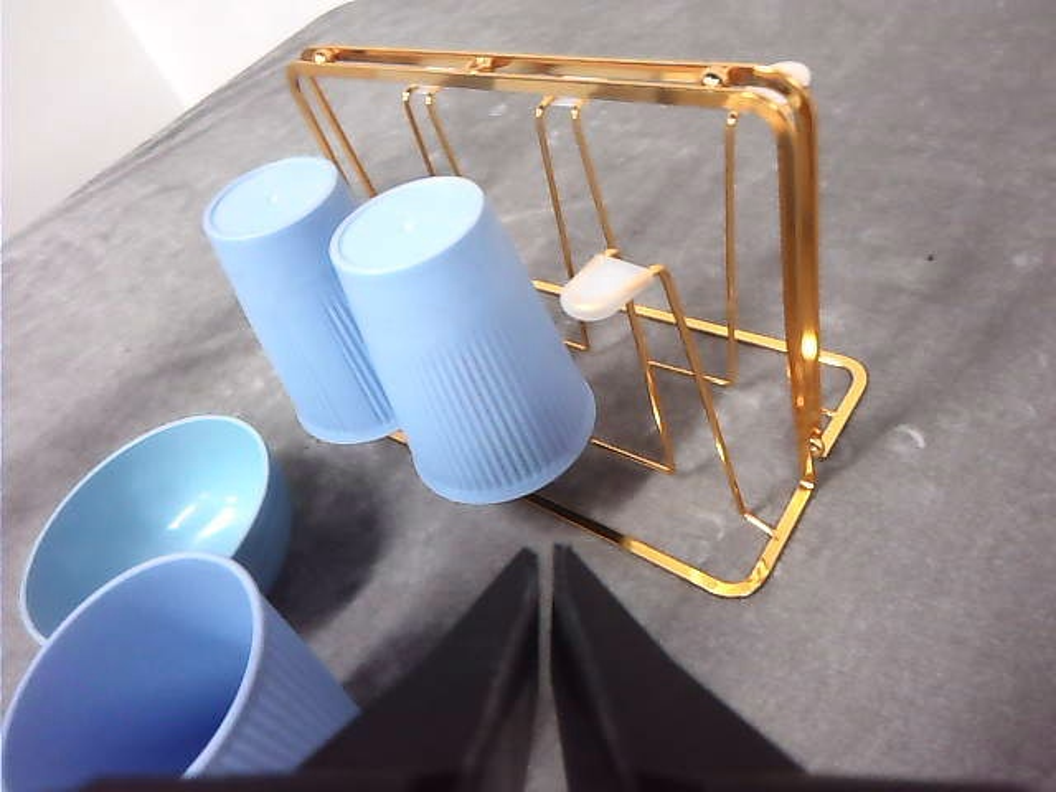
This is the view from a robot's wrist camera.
Input: Roughly how long would you say the cup near column 489, row 395 is?
Output: Estimated 12.6 cm.
Input: nearer the camera? the cup near column 489, row 395 or the bowl near column 195, row 485
Output: Pretty sure it's the cup.
Input: Measure the width of the cup near column 489, row 395 from the image.
Output: 6.5 cm or so.
